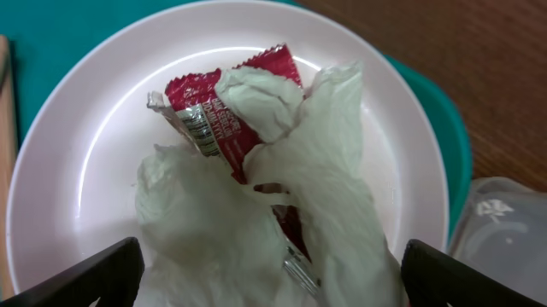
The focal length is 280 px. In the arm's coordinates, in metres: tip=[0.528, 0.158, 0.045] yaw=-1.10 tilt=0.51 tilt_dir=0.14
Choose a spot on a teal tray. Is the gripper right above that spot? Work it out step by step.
Teal tray: at (54, 43)
Where the gripper would land: (267, 248)
Gap right in the picture ~ -0.096 m
Gap up in the picture ~ 0.088 m
Picture right, in the arm's axes = (cos(yaw), sin(yaw)) = (cos(-1.10), sin(-1.10)) = (0.454, -0.891)
Picture up, in the arm's axes = (-sin(yaw), cos(yaw)) = (0.891, 0.454)
Move = gap right * picture right + gap up * picture up = -0.096 * (0.454, -0.891) + 0.088 * (0.891, 0.454) = (0.035, 0.125) m
Goal = tip + move = (0.528, 0.158) + (0.035, 0.125) = (0.563, 0.283) m
Distance to move = sqrt(0.035**2 + 0.125**2) = 0.130 m
Lined up (within 0.02 m)? 0.130 >= 0.02, so no
